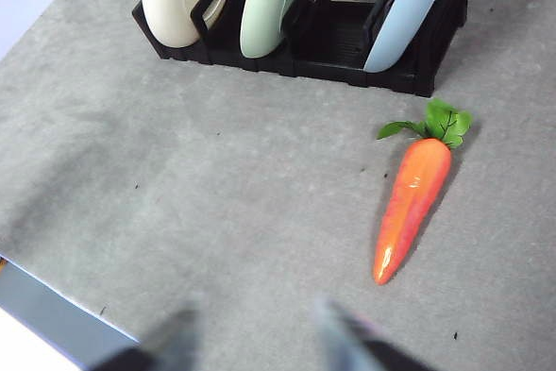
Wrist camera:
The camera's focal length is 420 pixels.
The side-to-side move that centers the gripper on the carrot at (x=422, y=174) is 14 cm right.
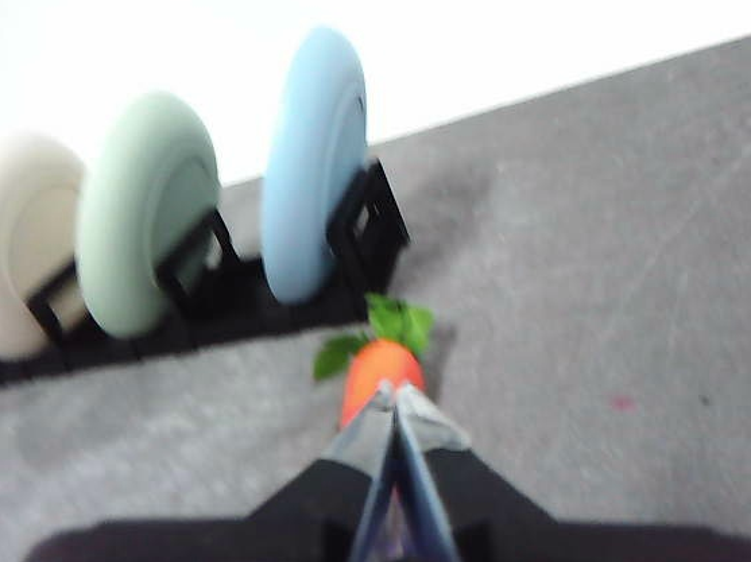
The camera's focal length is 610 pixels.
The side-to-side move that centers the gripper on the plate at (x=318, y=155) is 5 cm left.
